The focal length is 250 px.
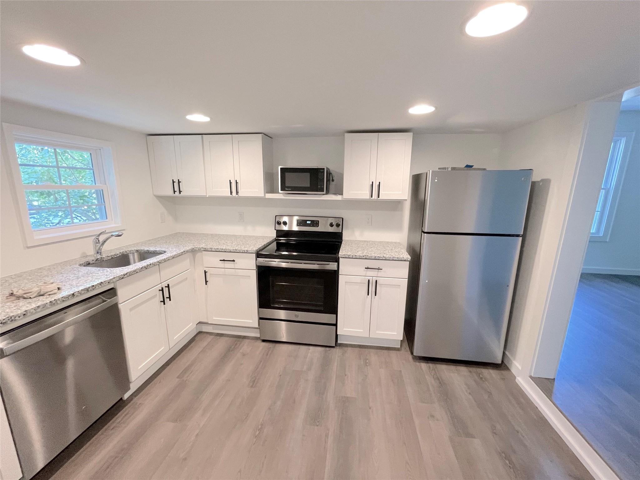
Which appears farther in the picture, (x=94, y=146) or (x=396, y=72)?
(x=94, y=146)

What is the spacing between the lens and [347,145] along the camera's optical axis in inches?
96.1

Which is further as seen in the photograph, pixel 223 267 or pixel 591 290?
pixel 591 290

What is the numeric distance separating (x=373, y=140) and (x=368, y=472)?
2.49 m

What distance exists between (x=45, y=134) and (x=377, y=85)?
2363 millimetres

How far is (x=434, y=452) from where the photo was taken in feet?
4.95

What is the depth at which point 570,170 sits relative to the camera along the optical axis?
1.66m

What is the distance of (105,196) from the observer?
7.71 ft

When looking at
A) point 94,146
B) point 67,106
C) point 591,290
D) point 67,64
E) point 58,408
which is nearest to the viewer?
point 67,64

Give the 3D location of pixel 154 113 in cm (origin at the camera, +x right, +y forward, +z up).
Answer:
(-124, 187, 95)

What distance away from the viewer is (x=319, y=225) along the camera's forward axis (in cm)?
284

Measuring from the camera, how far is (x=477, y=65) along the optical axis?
1090 mm

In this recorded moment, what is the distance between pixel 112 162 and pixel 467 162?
11.5 feet

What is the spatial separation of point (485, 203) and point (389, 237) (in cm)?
106

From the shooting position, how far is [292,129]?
240 centimetres

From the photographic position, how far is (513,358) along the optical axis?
2168 mm

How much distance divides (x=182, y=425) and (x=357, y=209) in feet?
7.82

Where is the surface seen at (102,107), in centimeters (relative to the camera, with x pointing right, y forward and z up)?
(-153, 176, 93)

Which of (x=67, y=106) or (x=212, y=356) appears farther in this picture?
(x=212, y=356)

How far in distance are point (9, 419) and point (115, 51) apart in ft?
5.70

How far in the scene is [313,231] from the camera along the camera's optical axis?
2.87m

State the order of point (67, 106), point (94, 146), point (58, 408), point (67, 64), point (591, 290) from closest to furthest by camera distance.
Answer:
1. point (67, 64)
2. point (58, 408)
3. point (67, 106)
4. point (94, 146)
5. point (591, 290)

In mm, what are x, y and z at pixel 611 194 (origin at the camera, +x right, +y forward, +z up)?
(4508, 3861, 703)
